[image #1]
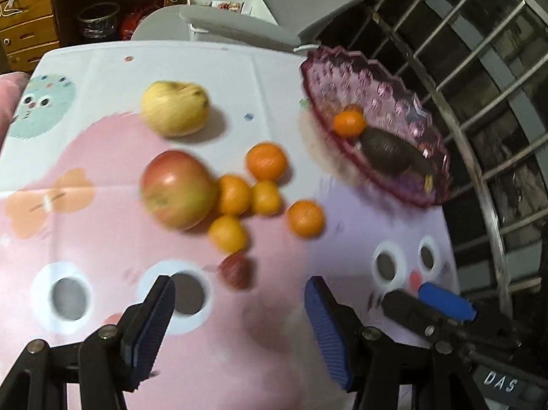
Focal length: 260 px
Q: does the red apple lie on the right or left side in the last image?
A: left
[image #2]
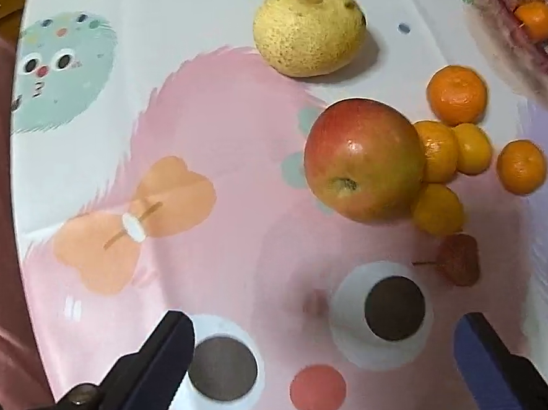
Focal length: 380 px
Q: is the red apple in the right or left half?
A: right
